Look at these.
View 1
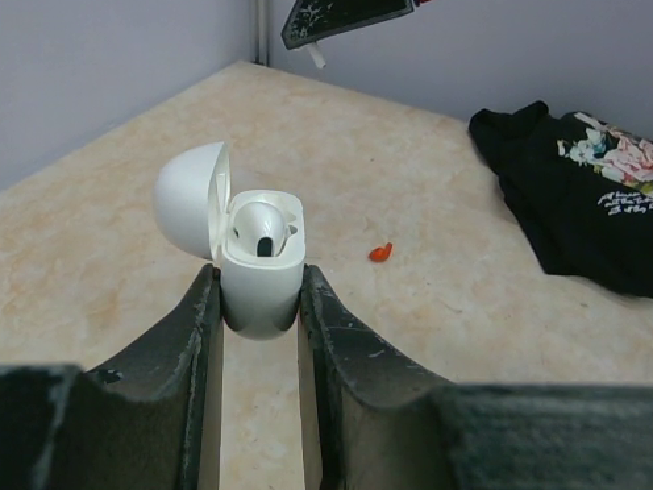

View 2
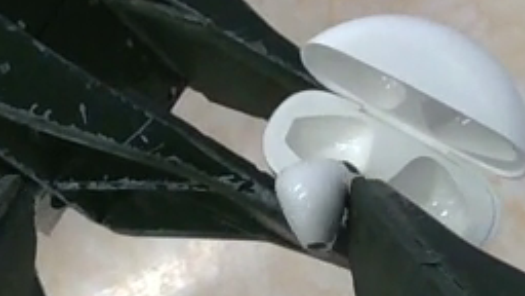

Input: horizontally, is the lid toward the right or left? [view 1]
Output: left
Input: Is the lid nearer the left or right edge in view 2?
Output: right
